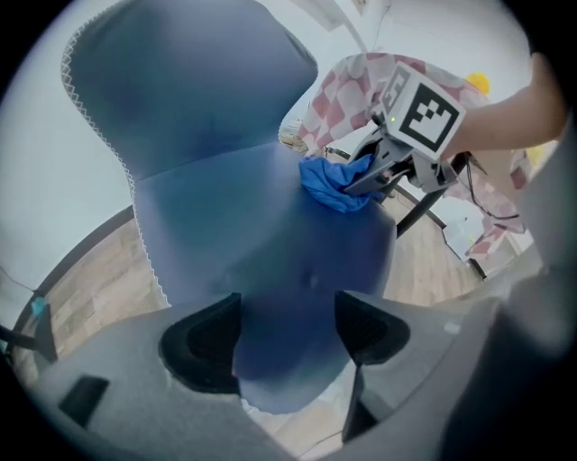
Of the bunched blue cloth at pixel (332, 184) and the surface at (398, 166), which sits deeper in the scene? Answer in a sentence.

It's the bunched blue cloth at pixel (332, 184).

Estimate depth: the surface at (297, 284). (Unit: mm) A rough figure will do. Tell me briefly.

About 131 millimetres.

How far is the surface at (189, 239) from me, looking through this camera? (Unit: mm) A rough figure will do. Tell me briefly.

Maybe 131 millimetres.

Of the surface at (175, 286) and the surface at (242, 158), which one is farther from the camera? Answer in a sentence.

It would be the surface at (242, 158).

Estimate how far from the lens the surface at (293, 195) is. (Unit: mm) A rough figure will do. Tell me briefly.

Maybe 215 millimetres.

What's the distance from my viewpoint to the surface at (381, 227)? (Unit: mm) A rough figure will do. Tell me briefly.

Maybe 220 millimetres.

